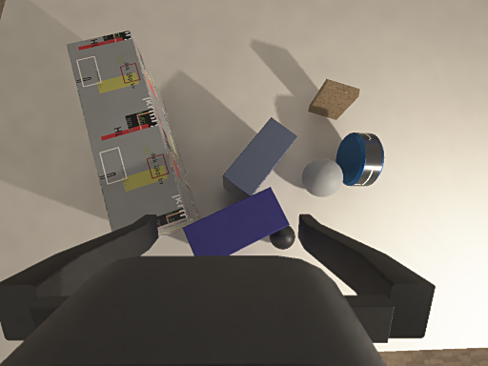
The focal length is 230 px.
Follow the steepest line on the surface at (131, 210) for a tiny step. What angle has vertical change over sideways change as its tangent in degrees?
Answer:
0
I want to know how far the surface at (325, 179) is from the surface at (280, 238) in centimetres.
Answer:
10.9
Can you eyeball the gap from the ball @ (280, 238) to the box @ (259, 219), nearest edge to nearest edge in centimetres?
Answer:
1.1
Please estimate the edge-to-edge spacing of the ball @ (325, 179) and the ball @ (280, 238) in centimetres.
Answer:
6.2
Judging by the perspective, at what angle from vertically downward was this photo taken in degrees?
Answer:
13
